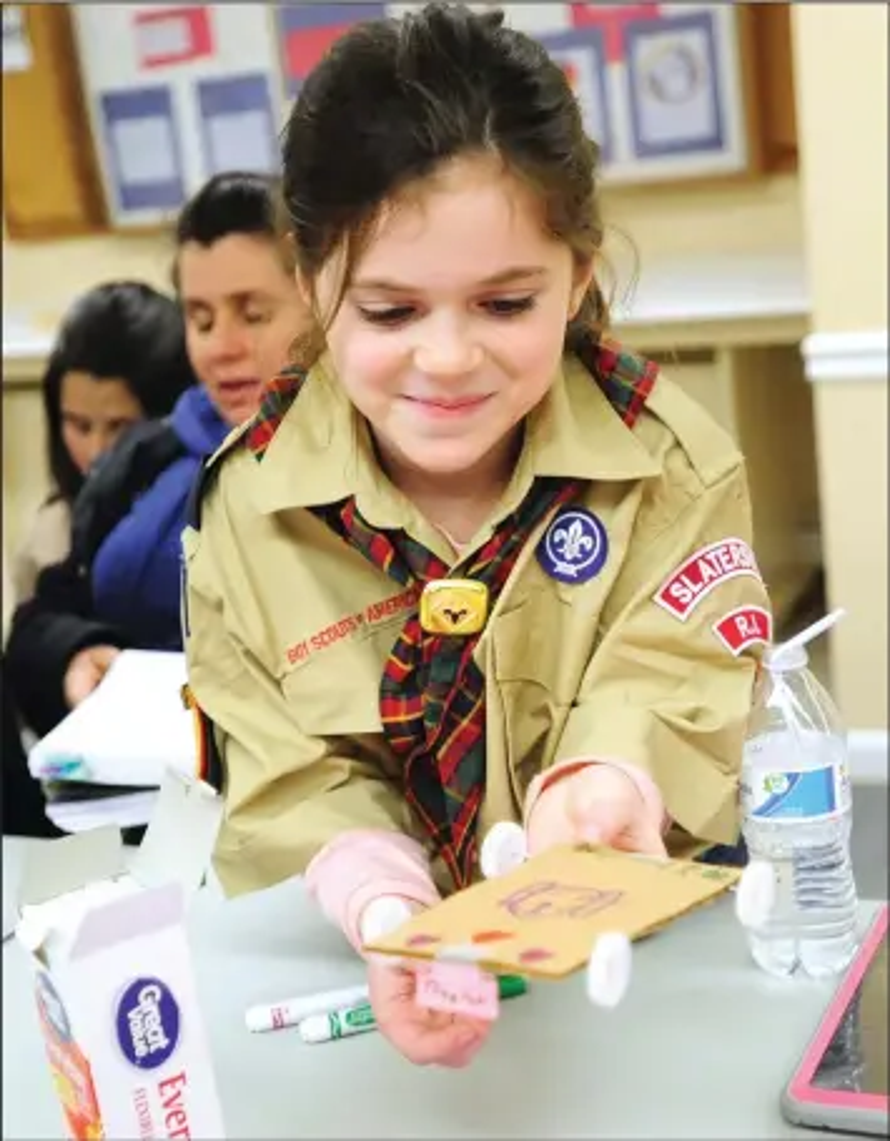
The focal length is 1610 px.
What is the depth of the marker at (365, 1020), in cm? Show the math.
Opposite edges: (299, 1033), (525, 980)
Actual span parallel to the image plane ≈ 12.6 cm
Span in pixels = √((525 − 299)² + (1033 − 980)²) = 232 px
Depth = focal length × actual span / span in pixels = 1610 × 12.6 / 232 = 87.4 cm
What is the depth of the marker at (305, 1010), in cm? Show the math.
Opposite edges: (245, 1022), (367, 997)
Actual span parallel to the image plane ≈ 6.9 cm
Span in pixels = √((367 − 245)² + (1022 − 997)²) = 125 px
Depth = focal length × actual span / span in pixels = 1610 × 6.9 / 125 = 88.9 cm
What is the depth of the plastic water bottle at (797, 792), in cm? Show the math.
Opposite edges: (797, 645), (797, 973)
Actual span parallel to the image plane ≈ 16.9 cm
Span in pixels = 973 − 645 = 328 px
Depth = focal length × actual span / span in pixels = 1610 × 16.9 / 328 = 83.0 cm
